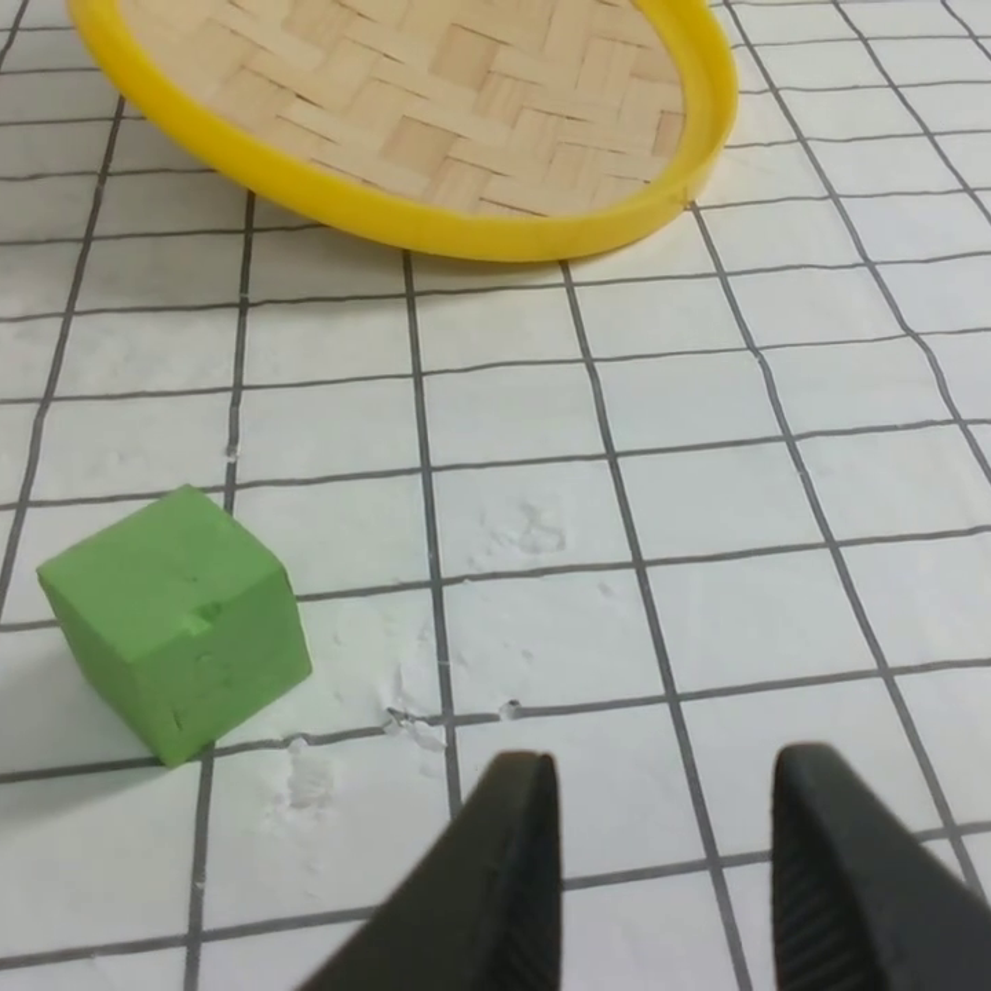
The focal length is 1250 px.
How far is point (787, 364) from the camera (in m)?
0.35
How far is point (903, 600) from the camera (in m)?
0.29
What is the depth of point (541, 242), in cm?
36.6
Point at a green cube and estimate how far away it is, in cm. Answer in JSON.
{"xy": [168, 589], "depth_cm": 23.6}
